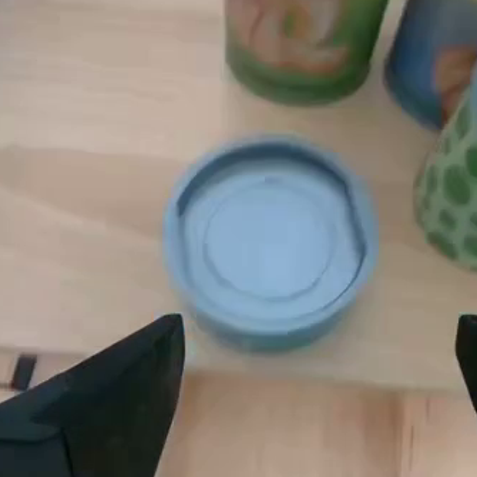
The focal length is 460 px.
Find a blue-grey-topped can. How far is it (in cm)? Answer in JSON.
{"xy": [269, 221], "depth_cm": 14.4}
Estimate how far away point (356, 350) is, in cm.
16.0
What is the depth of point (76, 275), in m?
0.17
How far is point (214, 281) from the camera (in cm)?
13.7
